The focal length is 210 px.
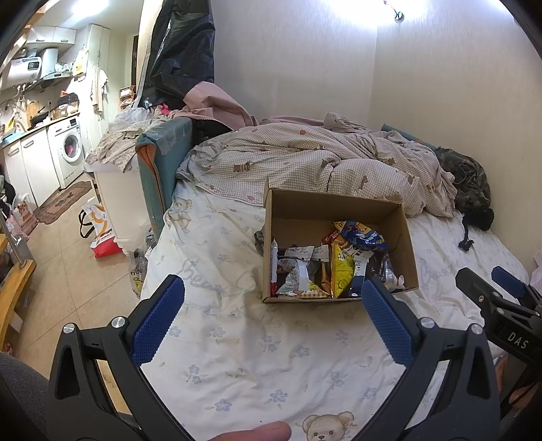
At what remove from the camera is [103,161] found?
0.612 m

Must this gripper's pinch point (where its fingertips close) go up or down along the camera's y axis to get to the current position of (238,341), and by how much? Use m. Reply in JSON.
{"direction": "down", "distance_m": 0.157}

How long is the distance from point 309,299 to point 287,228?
172mm

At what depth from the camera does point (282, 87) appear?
4.802 feet

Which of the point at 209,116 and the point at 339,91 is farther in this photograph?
the point at 339,91

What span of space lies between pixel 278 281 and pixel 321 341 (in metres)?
0.132

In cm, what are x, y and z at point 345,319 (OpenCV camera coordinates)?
(13.2, 18.5, 33.1)

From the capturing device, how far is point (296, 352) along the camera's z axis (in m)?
0.274

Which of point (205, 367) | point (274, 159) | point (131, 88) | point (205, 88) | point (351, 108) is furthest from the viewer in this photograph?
point (131, 88)

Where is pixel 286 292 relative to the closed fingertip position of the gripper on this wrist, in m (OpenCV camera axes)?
(0.021, 0.075, 0.162)

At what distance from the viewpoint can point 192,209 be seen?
0.568m

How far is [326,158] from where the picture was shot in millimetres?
685

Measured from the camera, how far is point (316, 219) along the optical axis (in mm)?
447

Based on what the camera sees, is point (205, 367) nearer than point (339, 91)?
Yes

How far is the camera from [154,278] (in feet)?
1.203

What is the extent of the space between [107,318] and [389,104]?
2.347m

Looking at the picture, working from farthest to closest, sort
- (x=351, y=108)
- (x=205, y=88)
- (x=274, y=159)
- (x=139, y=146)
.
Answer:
(x=351, y=108) → (x=205, y=88) → (x=274, y=159) → (x=139, y=146)

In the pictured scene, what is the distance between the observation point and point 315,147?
737 millimetres

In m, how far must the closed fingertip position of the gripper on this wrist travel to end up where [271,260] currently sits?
0.213

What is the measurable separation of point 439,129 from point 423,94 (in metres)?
0.296

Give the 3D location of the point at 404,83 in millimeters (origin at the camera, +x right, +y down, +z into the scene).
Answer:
(1039, -1049, 1145)

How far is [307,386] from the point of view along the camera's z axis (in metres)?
0.226

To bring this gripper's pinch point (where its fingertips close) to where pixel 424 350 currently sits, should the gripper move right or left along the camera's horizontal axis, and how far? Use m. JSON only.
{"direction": "right", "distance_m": 0.054}

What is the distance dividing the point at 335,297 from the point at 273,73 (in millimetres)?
1682

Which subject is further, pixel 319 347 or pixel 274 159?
pixel 274 159

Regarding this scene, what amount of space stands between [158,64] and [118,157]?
1.719 feet

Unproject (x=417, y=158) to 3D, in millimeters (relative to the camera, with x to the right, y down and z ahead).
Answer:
(588, -236, 673)
